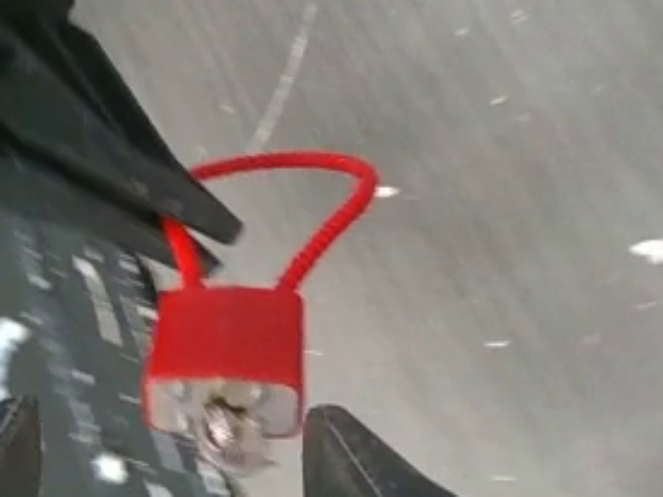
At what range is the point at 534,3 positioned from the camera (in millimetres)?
386

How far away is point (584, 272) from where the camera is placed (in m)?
0.358

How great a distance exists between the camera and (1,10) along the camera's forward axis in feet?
0.759

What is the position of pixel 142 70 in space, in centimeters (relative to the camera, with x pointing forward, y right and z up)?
(47.5, -9.6, 9.0)

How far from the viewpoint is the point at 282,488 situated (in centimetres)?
39.7

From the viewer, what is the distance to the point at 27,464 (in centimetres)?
12.8

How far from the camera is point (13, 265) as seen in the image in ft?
1.611

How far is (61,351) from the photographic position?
0.465 meters

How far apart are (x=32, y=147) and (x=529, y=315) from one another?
0.683 ft

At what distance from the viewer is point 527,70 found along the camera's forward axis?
1.252ft

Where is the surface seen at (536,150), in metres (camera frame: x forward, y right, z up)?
(0.374, 0.076, 0.036)

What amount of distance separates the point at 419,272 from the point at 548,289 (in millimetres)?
51

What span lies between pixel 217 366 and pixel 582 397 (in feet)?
0.647

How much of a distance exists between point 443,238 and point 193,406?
212mm

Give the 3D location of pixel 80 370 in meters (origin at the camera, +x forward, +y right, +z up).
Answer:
(0.457, -0.125, -0.061)

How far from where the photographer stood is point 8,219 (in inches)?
19.64

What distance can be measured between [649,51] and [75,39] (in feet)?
0.684
